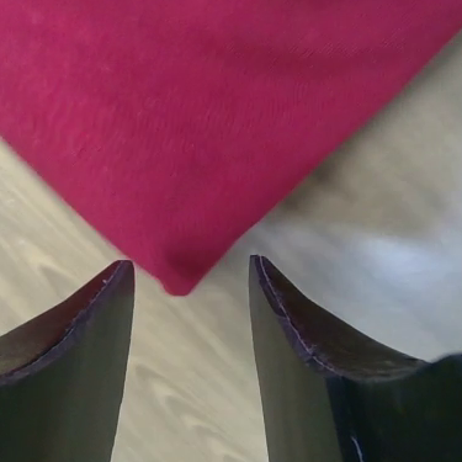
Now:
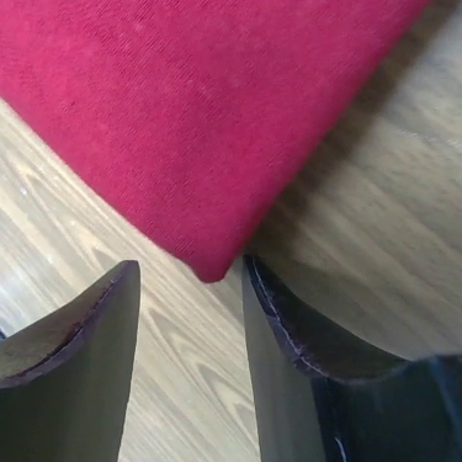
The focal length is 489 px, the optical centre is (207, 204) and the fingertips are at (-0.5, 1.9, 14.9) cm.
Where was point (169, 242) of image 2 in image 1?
[147, 256]
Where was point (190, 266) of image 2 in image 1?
[159, 280]
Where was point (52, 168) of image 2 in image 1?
[10, 191]
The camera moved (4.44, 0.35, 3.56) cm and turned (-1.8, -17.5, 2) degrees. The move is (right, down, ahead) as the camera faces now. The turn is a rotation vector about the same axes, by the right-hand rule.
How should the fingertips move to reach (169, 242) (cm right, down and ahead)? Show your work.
In image 1: (147, 256)
Lens distortion: small
Without the rotation = (147, 256) rotated by (1.8, 17.5, -2) degrees = (299, 240)
Shift in x = 299 - 169 = 130 px
Pixels from centre = 299 - 207 = 92 px
Depth = (focal length · move right - pixels from centre · move ahead) / shift = (489 · 4.44 - 92 · 3.56) / 130 = (2171.16 - 327.52) / 130 = 1843.64 / 130 = 14.2 cm
Right of the camera = (x - centre x) · depth / focal length = (169 - 207) · 14.2 / 489 = -1.1 cm
Down from the camera = (y - centre y) · depth / focal length = (242 - 204) · 14.2 / 489 = 1.1 cm
Offset = (right, down, depth) - fingertips = (-1.1, 1.1, 14.2) - (-0.5, 1.9, 14.9) = (-0.6, -0.8, -0.7) cm
Would the fingertips close on that exact spot? maybe
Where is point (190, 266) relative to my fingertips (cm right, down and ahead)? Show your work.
In image 1: (159, 280)
Lens distortion: small
Without the rotation = (159, 280) rotated by (1.8, 17.5, -2) degrees = (312, 264)
Shift in x = 312 - 190 = 122 px
Pixels from centre = 312 - 207 = 105 px
Depth = (focal length · move right - pixels from centre · move ahead) / shift = (489 · 4.44 - 105 · 3.56) / 122 = (2171.16 - 373.8) / 122 = 1797.36 / 122 = 14.7 cm
Right of the camera = (x - centre x) · depth / focal length = (190 - 207) · 14.7 / 489 = -0.5 cm
Down from the camera = (y - centre y) · depth / focal length = (266 - 204) · 14.7 / 489 = 1.9 cm
Offset = (right, down, depth) - fingertips = (-0.5, 1.9, 14.7) - (-0.5, 1.9, 14.9) = (0.0, 0.0, -0.2) cm
Would the fingertips close on that exact spot? yes
